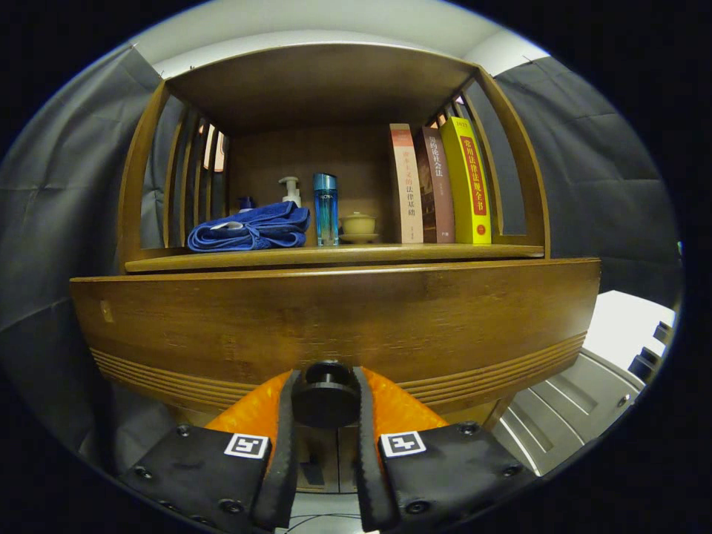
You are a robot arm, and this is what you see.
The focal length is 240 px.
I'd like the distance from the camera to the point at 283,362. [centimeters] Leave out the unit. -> 15.6
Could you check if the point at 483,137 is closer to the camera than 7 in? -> no
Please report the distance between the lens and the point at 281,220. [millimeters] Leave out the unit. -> 371
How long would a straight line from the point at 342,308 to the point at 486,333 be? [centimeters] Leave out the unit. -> 12.0
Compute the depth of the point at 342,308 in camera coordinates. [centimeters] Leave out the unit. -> 15.9
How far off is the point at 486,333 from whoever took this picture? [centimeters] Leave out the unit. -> 17.1
